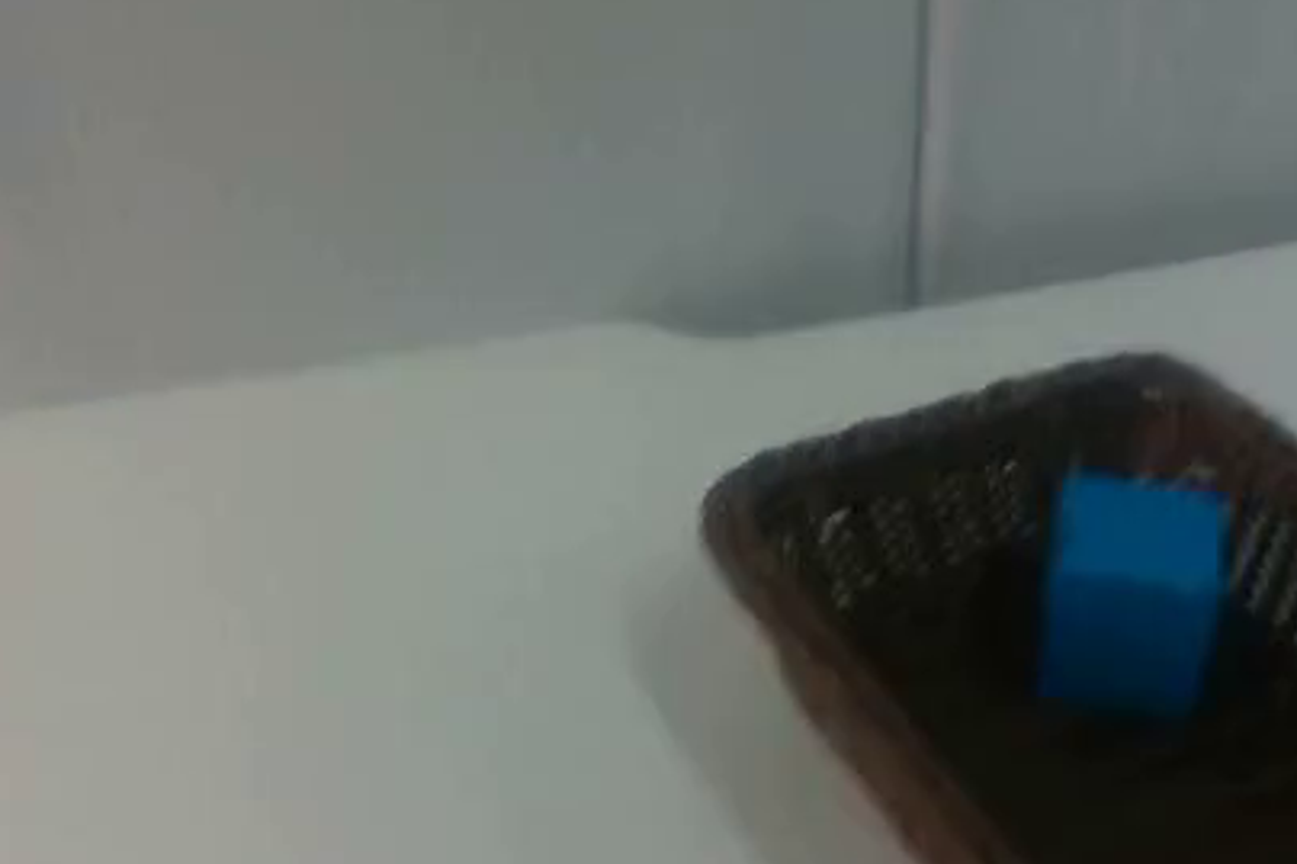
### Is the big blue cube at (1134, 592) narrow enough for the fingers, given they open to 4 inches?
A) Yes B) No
A

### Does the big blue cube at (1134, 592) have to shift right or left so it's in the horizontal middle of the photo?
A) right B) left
B

